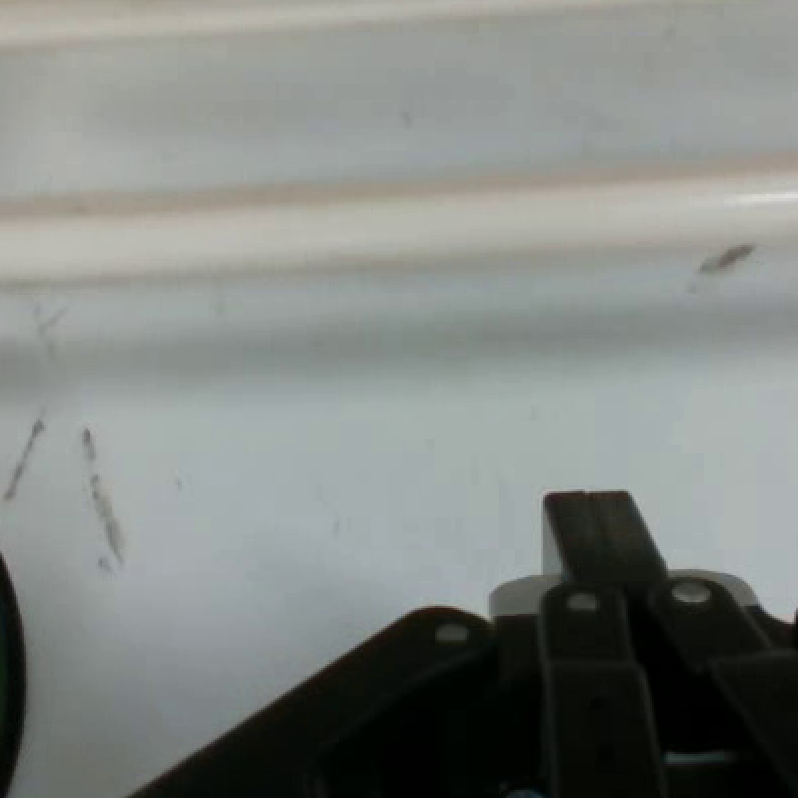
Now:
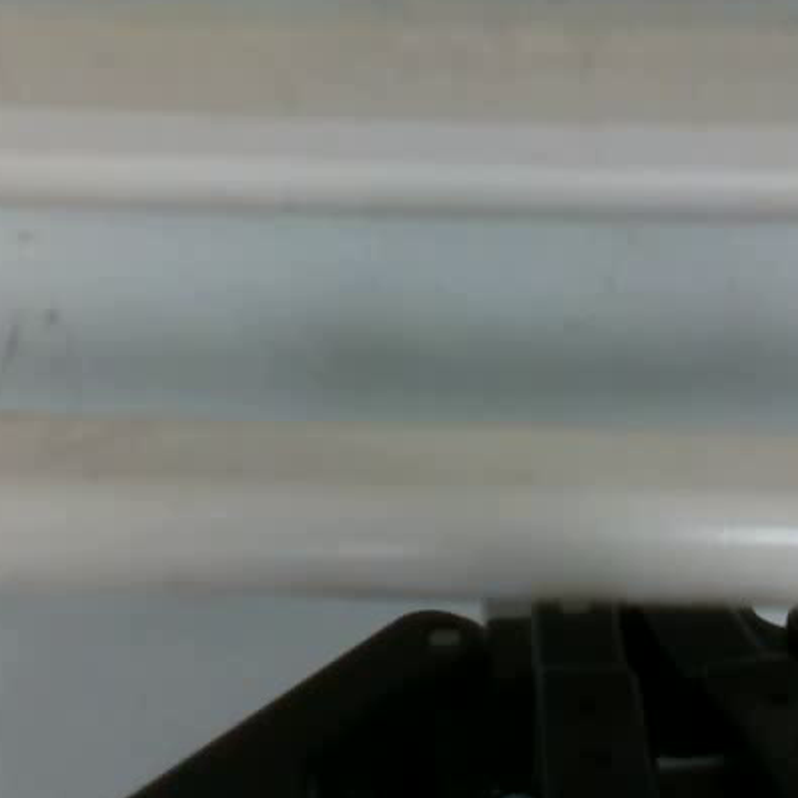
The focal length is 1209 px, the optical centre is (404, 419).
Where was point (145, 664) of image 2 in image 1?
[283, 425]
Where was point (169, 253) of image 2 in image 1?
[267, 157]
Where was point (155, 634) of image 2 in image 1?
[288, 405]
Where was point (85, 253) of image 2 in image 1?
[207, 162]
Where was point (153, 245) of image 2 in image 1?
[255, 153]
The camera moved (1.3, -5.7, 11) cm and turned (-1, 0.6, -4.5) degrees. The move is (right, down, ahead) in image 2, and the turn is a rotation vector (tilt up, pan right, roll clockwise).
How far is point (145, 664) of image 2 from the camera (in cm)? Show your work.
Same point in image 1: (283, 425)
Lens distortion: small
Without the rotation = (283, 425) rotated by (1, -0.6, 4.5) degrees = (271, 394)
Shift in y = 394 - 664 = -270 px
Pixels from centre = 394 - 419 = -25 px
Depth = (focal length * move down - pixels from centre * move ahead) / shift = (1209 * (-5.7) - (-25) * 11) / (-270) = (-6891.3 - (-275)) / (-270) = -6616.3 / (-270) = 24.5 cm
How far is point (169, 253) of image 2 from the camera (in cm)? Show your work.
Same point in image 1: (267, 157)
Lens distortion: small
Without the rotation = (267, 157) rotated by (1, -0.6, 4.5) degrees = (276, 124)
Shift in y = 124 - 253 = -129 px
Pixels from centre = 124 - 419 = -295 px
Depth = (focal length * move down - pixels from centre * move ahead) / shift = (1209 * (-5.7) - (-295) * 11) / (-129) = (-6891.3 - (-3245)) / (-129) = -3646.3 / (-129) = 28.3 cm
